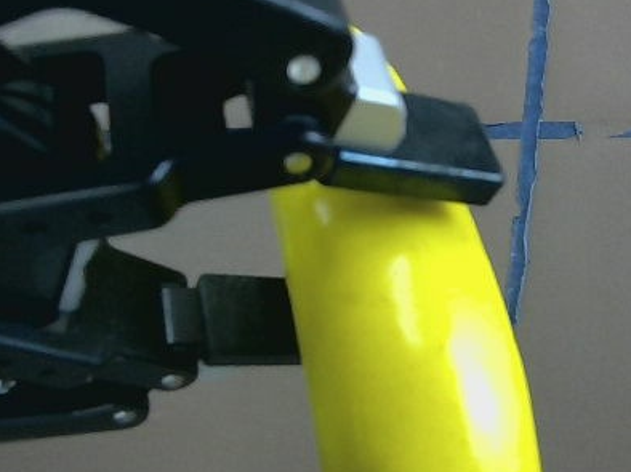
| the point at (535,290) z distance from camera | 0.346 m. |
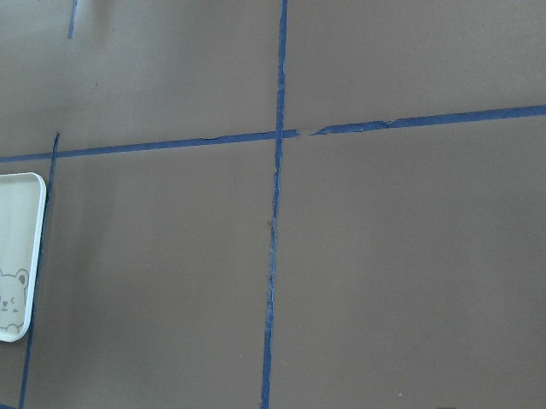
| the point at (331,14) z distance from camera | 0.482 m. |
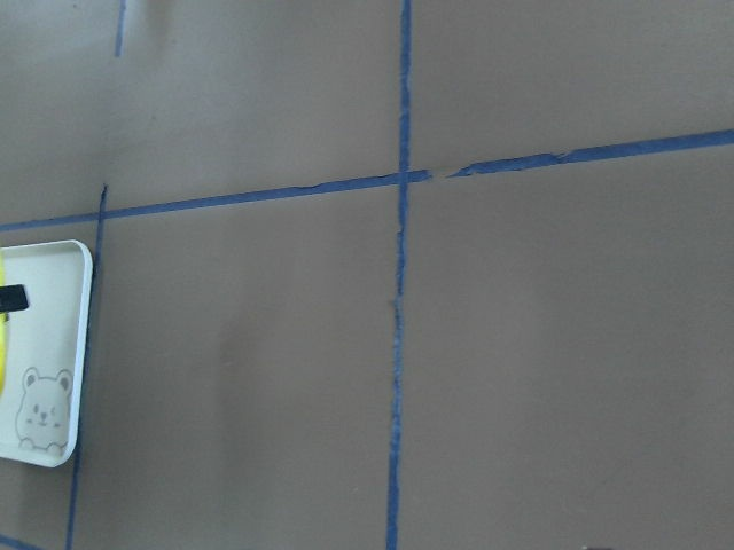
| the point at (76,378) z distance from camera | 0.623 m. |
